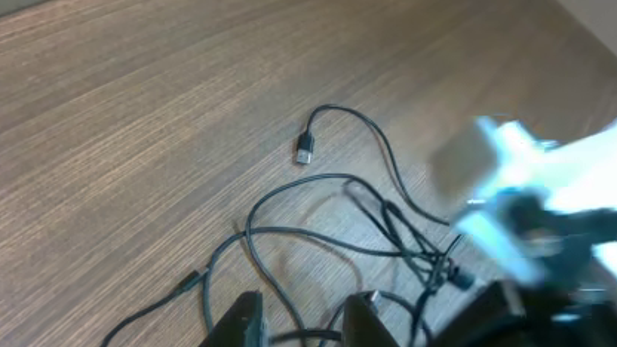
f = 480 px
The camera is separated from the point at [574, 70] by 29.4 inches.
Checking the point at [224, 46] against the point at [169, 239], the farther from the camera turns out to be the point at [224, 46].
Weighing the point at [594, 335] against the point at [125, 143] for camera distance, the nearer is the point at [594, 335].
The distance between the camera and the point at [20, 82] comes out to 14.7 inches.
In this image, the depth of the point at [605, 307] is roughly 6.3 inches.
